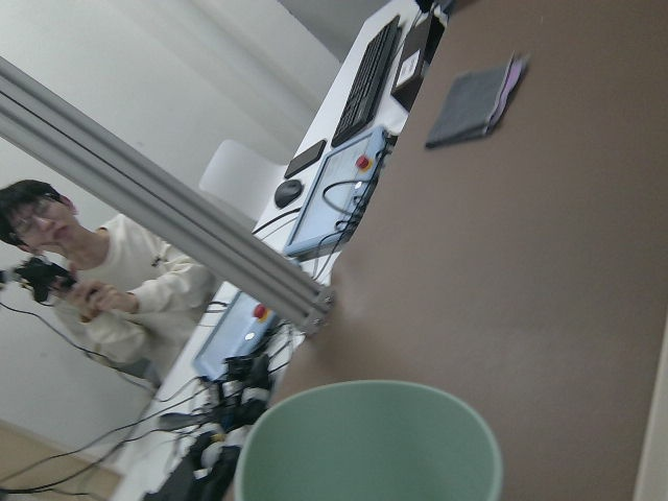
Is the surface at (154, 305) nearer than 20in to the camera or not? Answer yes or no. no
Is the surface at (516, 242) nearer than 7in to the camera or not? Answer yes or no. no
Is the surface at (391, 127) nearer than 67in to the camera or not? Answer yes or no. yes
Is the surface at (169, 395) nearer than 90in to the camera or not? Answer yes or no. yes
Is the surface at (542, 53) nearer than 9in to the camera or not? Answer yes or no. no
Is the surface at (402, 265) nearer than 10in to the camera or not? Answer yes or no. no
